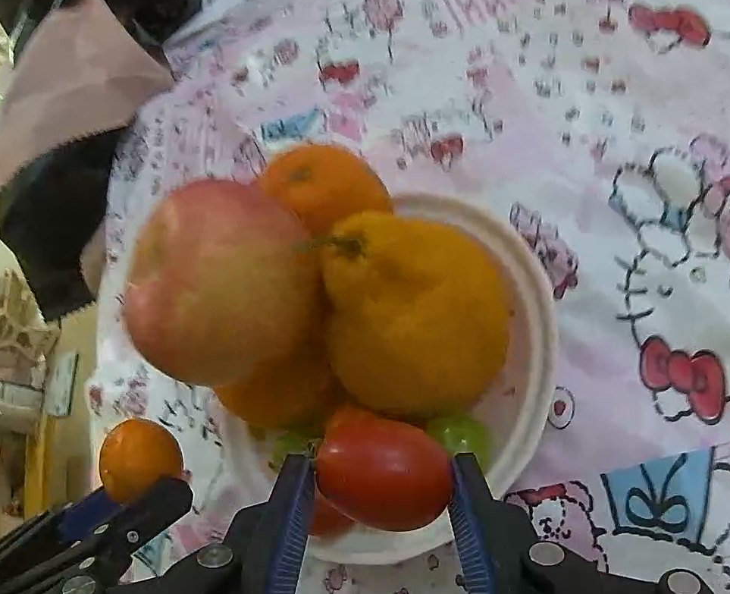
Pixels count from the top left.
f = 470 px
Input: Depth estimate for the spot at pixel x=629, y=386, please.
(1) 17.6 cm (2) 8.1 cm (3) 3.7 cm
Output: (1)
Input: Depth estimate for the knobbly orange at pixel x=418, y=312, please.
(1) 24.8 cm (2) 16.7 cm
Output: (2)
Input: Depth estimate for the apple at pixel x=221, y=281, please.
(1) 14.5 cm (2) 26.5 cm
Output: (1)
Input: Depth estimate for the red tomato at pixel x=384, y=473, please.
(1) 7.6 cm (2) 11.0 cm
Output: (2)
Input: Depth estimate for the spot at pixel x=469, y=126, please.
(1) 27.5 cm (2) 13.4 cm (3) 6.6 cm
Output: (1)
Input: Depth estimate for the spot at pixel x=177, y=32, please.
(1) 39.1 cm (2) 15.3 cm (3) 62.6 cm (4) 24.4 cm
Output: (3)
